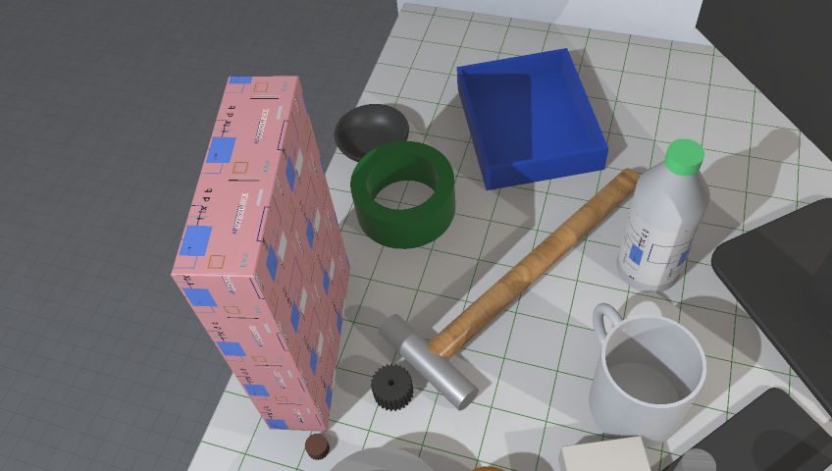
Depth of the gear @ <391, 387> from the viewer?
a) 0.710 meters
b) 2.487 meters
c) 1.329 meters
a
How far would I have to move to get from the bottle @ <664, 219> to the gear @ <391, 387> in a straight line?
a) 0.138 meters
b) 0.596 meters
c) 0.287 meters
c
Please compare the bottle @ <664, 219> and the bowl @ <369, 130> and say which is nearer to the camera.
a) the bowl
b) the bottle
b
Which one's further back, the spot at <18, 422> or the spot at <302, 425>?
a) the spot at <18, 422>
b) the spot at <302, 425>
a
